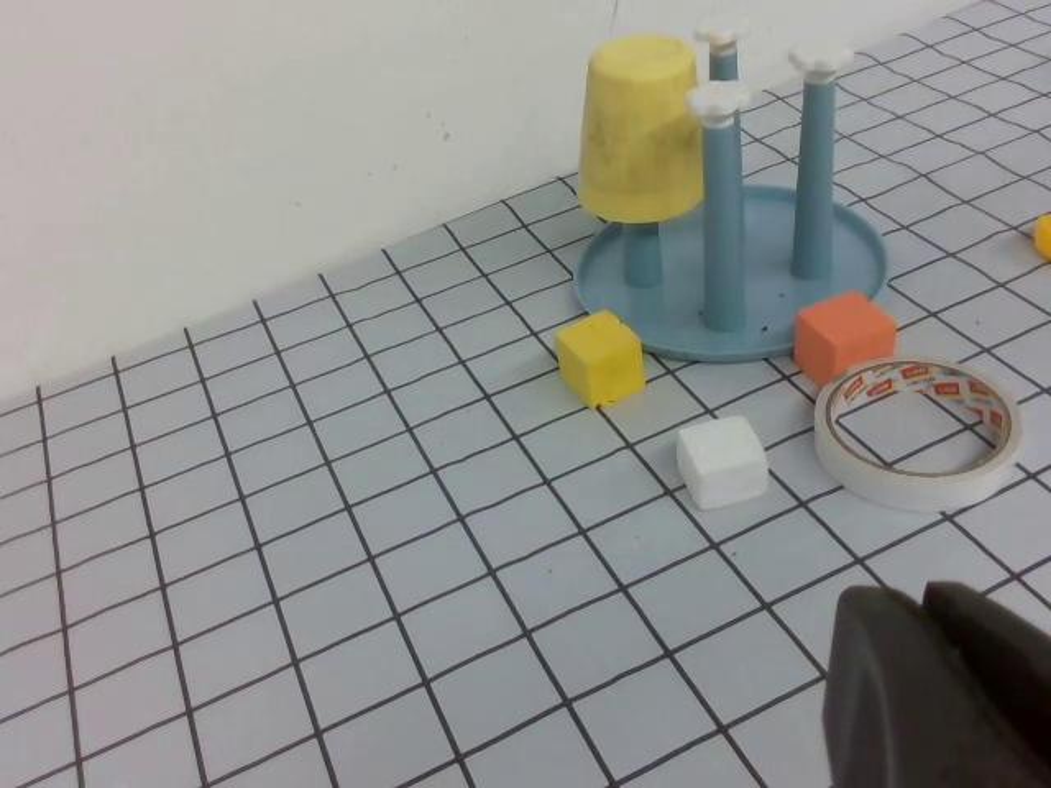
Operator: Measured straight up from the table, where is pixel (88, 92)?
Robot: Around 16.2cm.
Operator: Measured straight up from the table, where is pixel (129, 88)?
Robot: Around 15.8cm.
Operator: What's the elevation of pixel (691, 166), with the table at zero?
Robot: Around 9.4cm.
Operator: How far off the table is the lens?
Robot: Around 35.6cm.
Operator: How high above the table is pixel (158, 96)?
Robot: Around 14.8cm.
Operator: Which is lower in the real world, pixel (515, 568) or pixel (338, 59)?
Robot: Pixel (515, 568).
